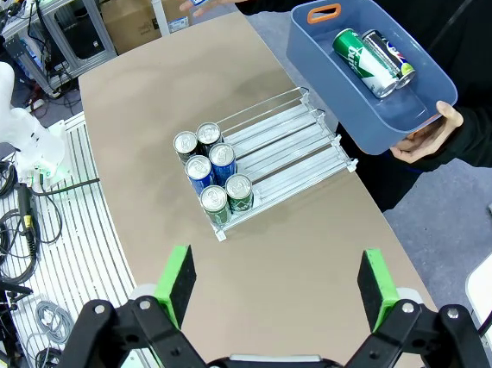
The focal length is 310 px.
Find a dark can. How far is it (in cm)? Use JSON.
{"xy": [213, 196], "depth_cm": 57.8}
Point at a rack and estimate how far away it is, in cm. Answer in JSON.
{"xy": [287, 152], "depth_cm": 77.2}
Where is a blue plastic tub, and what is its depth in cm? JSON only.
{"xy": [376, 122], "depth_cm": 42.6}
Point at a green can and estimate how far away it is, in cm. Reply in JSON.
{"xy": [367, 64], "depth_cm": 48.7}
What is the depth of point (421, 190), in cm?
174.3
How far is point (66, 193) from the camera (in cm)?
84.0
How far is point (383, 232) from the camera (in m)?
0.706
